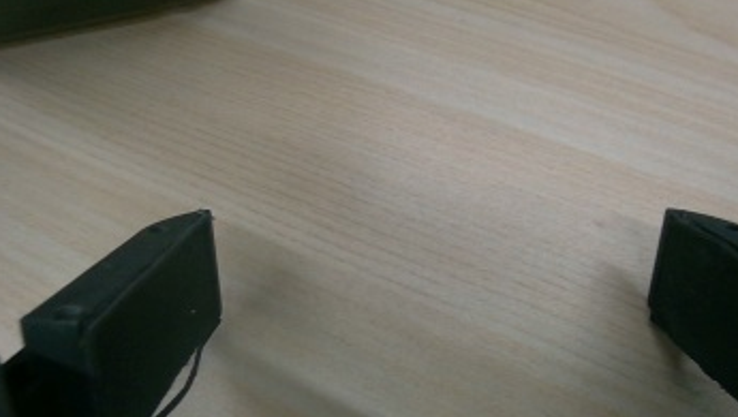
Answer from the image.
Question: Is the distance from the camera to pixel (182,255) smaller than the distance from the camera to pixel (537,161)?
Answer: yes

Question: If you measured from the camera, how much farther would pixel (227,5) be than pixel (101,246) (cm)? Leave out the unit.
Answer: 3.3

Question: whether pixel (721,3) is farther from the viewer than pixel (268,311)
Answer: yes

